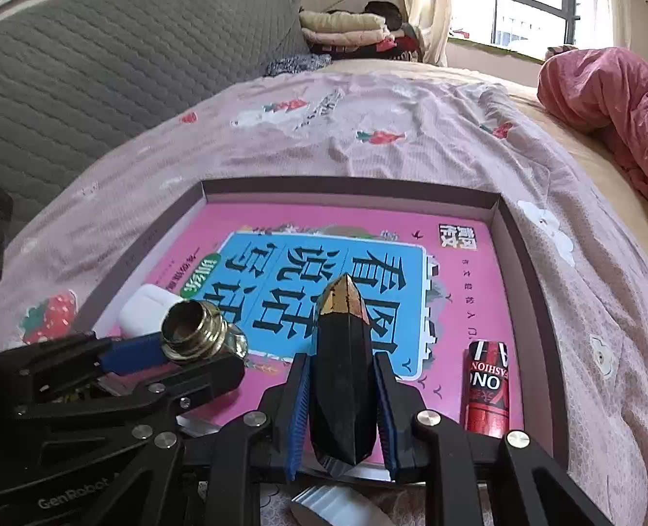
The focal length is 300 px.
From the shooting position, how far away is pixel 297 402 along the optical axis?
8.7cm

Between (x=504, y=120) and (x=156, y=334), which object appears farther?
(x=504, y=120)

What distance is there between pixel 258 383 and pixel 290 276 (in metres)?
0.084

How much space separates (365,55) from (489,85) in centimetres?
115.5

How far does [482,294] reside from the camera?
0.180 meters

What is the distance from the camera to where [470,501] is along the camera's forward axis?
4.1 cm

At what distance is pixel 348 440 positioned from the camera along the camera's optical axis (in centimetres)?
8.3

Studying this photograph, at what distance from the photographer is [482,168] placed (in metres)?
0.314

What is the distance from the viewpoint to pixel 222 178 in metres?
0.295

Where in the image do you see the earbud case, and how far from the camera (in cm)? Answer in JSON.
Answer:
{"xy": [149, 307], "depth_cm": 17.5}

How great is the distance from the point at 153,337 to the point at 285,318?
8.3cm

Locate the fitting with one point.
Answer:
[195,331]

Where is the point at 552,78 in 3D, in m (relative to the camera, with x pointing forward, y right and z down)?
(0.569, 0.670, -0.584)

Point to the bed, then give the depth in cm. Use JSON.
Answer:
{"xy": [394, 140], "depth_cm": 39.7}

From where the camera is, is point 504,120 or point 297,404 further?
point 504,120

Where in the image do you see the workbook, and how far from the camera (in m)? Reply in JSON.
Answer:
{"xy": [467, 285], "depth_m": 0.189}

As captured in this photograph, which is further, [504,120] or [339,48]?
[339,48]

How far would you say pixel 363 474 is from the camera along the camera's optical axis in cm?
9.1

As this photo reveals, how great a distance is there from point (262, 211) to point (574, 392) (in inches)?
11.47

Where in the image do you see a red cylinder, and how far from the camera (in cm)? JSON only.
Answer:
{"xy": [489, 390], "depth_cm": 12.1}

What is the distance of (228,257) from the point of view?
9.37 inches

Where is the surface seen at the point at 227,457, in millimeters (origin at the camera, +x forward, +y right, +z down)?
(60, -25, 48)
